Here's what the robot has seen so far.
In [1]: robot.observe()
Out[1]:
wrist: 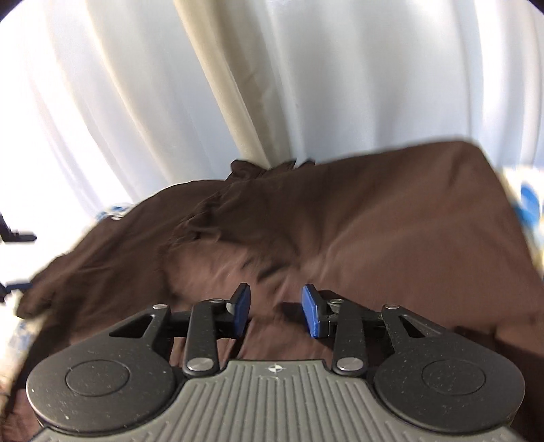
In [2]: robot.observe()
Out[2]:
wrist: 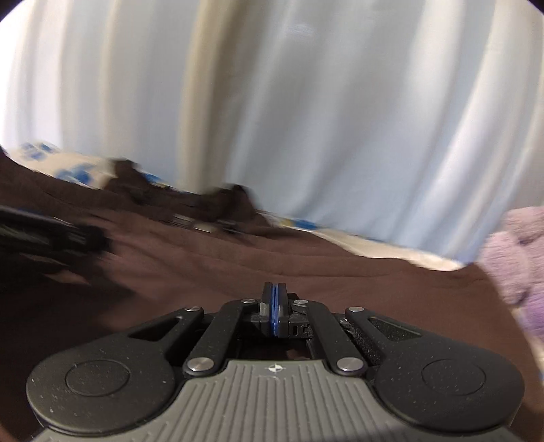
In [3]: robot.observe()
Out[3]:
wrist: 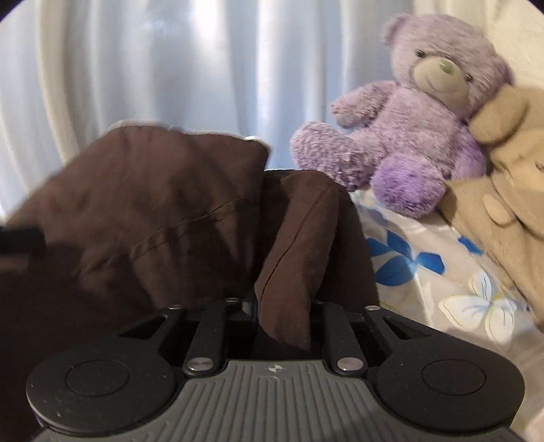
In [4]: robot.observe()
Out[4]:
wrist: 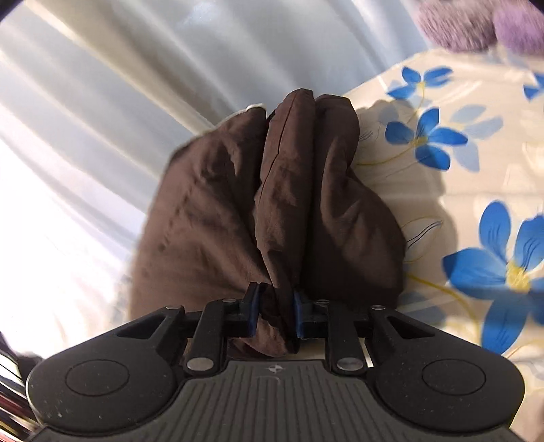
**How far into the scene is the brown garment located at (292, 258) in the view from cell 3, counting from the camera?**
10.2 centimetres

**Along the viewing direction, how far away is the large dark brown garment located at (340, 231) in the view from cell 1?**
22.6 centimetres

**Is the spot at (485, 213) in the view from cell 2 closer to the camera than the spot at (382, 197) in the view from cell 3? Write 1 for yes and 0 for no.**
0

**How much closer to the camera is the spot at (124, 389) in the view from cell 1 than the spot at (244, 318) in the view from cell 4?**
5.0 centimetres

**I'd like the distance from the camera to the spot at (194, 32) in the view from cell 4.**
42.7 centimetres

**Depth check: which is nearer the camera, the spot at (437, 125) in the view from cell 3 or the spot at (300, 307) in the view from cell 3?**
The spot at (300, 307) in the view from cell 3

